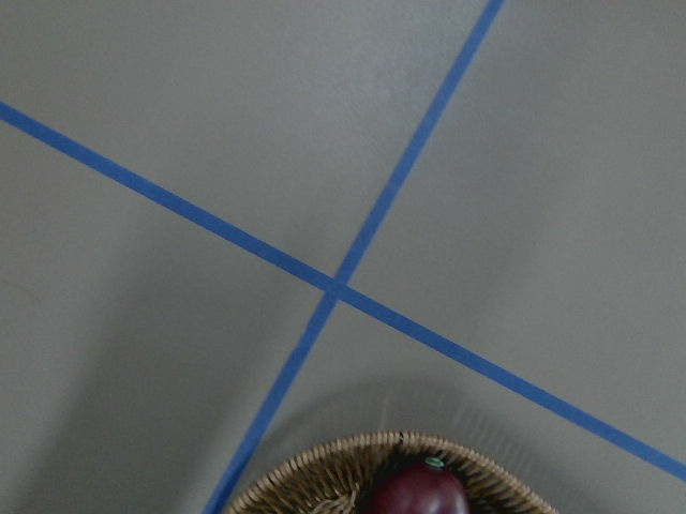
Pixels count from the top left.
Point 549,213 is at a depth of 13.5 in.
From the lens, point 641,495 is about 13.1 in away.
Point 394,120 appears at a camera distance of 13.3 in.
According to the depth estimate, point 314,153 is 13.0 in from the camera.
